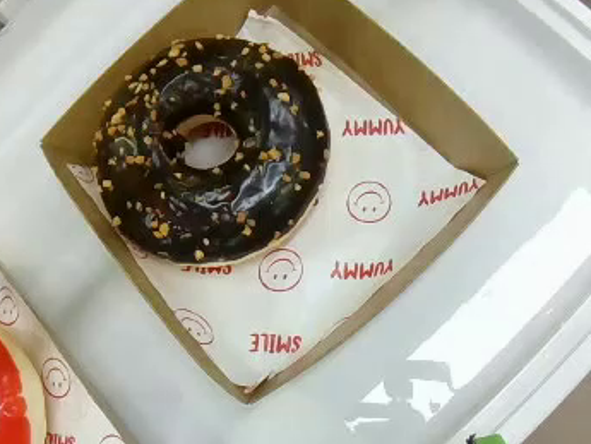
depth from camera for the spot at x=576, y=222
233 mm.
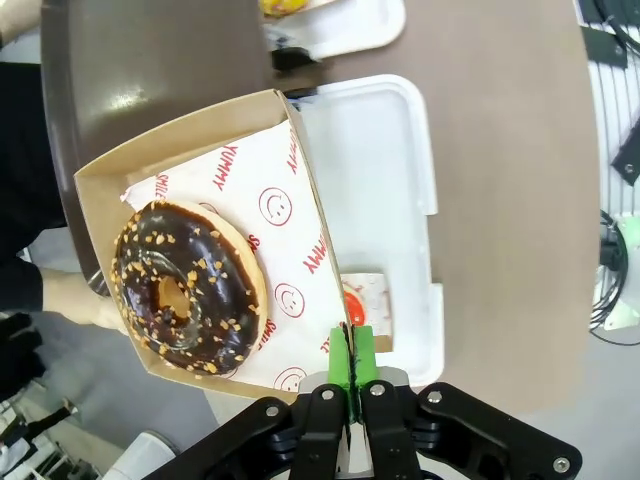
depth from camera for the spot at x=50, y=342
2623 mm.
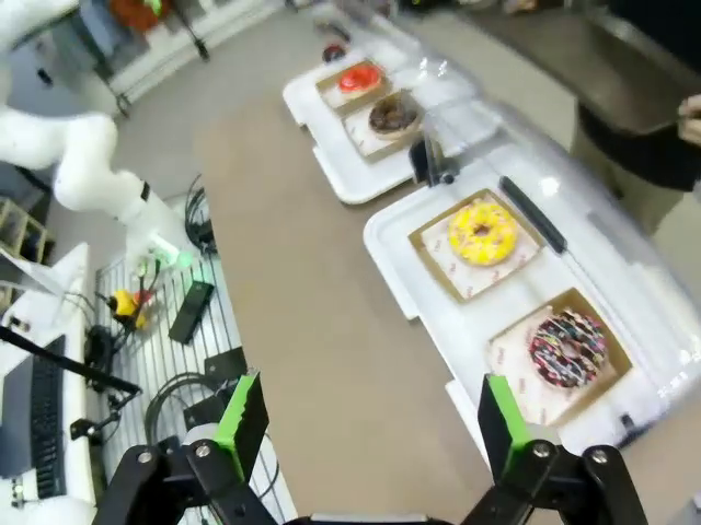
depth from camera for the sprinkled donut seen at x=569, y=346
395 mm.
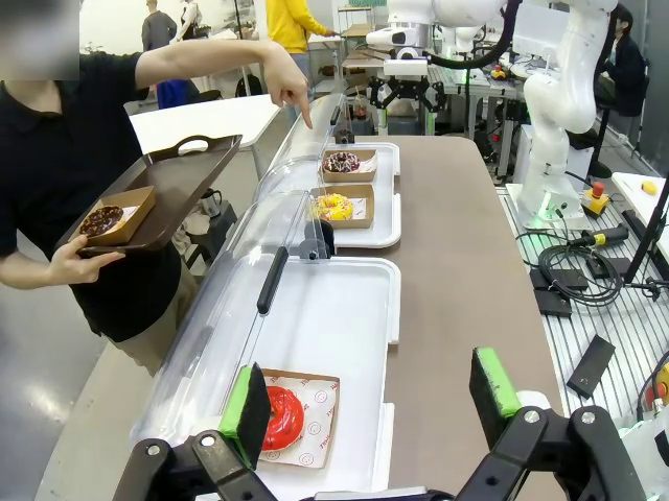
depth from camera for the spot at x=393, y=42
592 mm.
